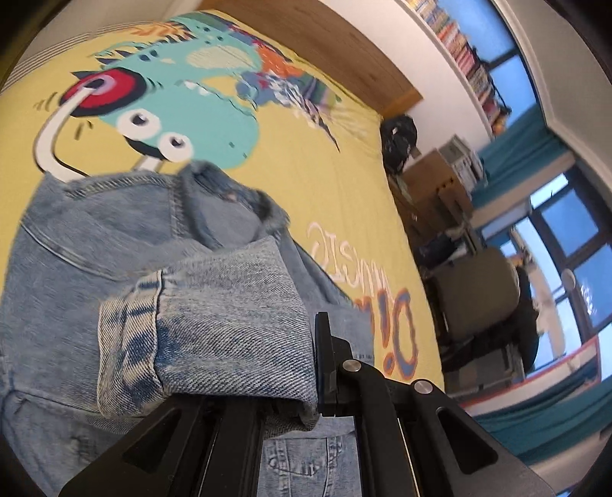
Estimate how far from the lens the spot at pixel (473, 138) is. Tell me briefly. Approximately 1.446 metres.
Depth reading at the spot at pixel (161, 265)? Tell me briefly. Roughly 0.223 metres.
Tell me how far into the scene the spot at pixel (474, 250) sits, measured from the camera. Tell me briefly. Maybe 1.264 metres.
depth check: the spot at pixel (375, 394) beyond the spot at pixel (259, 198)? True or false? False.
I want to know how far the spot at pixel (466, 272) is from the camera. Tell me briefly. Roughly 1.052 metres from the viewpoint.
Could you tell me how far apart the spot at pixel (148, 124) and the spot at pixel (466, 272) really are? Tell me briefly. It's about 1.391 metres.
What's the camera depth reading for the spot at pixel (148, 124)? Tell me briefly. About 0.285 metres from the camera.
